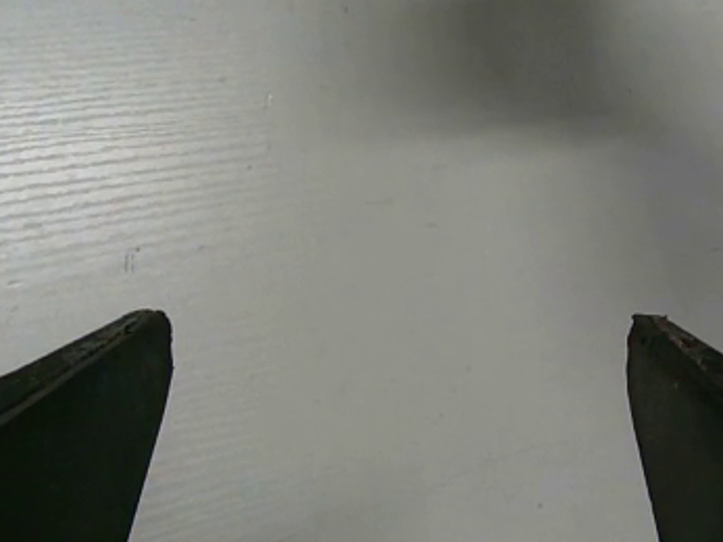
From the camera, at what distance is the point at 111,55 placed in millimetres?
295

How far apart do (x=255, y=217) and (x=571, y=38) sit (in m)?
0.193

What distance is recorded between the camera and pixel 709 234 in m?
0.425

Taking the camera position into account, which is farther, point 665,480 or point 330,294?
point 330,294

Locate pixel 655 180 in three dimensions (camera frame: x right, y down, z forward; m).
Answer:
(0.152, -0.047, 0.411)

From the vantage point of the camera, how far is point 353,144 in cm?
33.5

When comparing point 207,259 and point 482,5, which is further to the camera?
point 482,5

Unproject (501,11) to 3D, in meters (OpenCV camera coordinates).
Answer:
(0.066, -0.123, 0.379)

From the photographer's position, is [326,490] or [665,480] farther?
[326,490]

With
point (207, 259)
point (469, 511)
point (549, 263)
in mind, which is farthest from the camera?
point (549, 263)

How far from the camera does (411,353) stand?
33.6 centimetres

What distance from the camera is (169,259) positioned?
0.297 metres

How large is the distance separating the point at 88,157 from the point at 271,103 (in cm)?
7.3

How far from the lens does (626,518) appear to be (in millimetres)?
376

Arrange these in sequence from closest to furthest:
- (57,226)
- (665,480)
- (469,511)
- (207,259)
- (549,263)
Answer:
1. (665,480)
2. (57,226)
3. (207,259)
4. (469,511)
5. (549,263)

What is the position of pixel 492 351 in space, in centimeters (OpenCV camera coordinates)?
(5.7, 3.5, 35.3)

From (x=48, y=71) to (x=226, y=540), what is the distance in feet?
0.570

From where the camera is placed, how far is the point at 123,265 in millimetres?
289

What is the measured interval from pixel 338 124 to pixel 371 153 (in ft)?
0.060

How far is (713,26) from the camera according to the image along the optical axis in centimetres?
45.0

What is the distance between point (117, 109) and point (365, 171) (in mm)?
99

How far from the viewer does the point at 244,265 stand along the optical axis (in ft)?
1.013
